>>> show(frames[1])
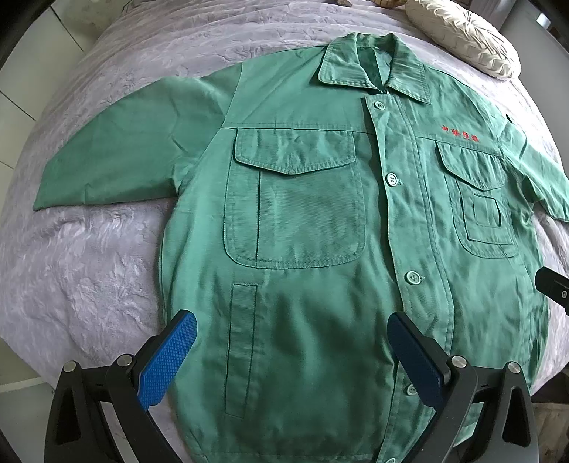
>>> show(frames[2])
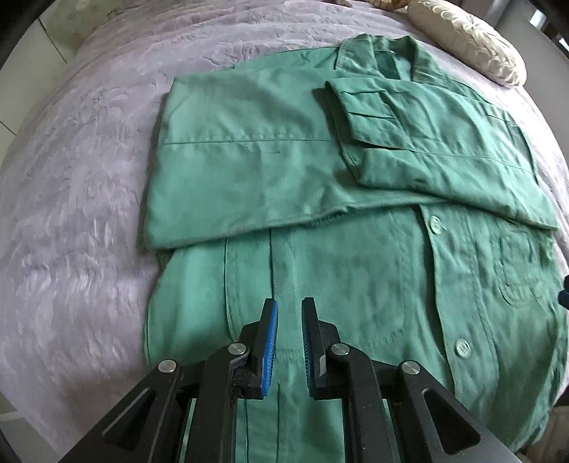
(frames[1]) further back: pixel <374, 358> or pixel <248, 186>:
Pixel <248, 186>.
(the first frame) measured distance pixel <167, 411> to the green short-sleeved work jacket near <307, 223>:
263 mm.
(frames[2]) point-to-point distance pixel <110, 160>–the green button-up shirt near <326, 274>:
253 mm.
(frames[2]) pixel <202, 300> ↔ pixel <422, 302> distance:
159 mm.
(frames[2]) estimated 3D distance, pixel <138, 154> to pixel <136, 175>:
27 mm.
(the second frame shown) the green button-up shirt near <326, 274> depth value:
154 mm.
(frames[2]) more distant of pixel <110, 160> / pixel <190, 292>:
Pixel <110, 160>.
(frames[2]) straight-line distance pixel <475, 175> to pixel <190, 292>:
289 mm.
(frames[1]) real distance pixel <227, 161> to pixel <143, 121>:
180 mm.
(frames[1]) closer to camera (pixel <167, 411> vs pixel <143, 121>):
Pixel <167, 411>.
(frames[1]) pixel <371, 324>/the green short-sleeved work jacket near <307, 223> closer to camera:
Pixel <371, 324>.
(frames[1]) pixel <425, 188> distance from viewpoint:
218 mm.
